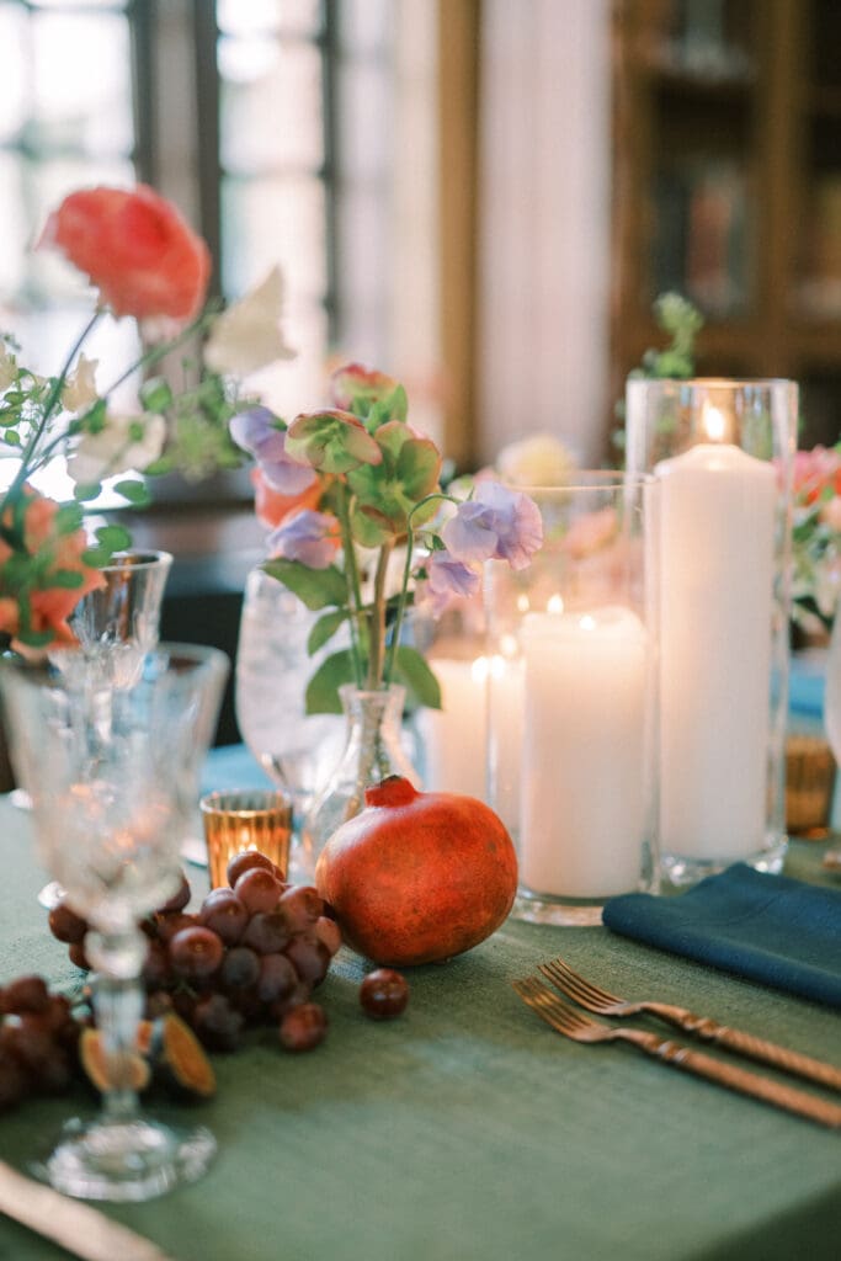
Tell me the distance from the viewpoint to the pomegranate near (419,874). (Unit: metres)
1.015
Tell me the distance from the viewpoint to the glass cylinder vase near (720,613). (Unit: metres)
1.191
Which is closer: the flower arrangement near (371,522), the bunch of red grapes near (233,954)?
bunch of red grapes
